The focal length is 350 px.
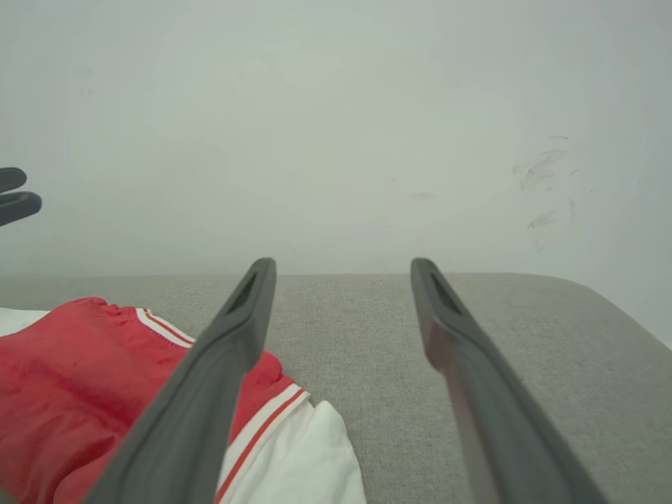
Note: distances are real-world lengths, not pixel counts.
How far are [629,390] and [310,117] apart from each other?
51.5 cm

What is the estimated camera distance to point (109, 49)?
514 millimetres

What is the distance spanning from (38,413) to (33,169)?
0.56 metres

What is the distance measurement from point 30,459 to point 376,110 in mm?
547

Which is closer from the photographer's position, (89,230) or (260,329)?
(260,329)

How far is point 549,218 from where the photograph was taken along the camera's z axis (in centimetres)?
59.5

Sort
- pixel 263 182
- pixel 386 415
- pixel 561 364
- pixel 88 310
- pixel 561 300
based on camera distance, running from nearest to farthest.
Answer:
pixel 386 415 < pixel 561 364 < pixel 88 310 < pixel 561 300 < pixel 263 182

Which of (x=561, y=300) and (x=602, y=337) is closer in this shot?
(x=602, y=337)

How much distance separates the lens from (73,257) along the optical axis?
0.66 m

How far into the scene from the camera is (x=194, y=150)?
0.57 m

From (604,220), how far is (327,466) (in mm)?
649

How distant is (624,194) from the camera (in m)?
0.57

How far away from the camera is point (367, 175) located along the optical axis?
22.73 inches

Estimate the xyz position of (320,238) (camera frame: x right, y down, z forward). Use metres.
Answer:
(-0.030, -0.026, 0.625)

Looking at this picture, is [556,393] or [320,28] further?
[320,28]

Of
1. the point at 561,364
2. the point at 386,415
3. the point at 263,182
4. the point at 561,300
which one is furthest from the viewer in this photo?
the point at 263,182

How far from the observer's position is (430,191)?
584mm

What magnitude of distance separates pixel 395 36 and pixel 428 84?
0.08 m

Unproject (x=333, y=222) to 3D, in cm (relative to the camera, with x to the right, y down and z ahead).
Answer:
(-0.5, -5.4, 61.2)

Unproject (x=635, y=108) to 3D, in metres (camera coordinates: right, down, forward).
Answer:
(0.476, -0.229, 0.517)

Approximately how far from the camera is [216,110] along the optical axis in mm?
544

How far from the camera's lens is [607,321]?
363 millimetres

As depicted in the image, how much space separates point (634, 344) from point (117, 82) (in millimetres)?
768
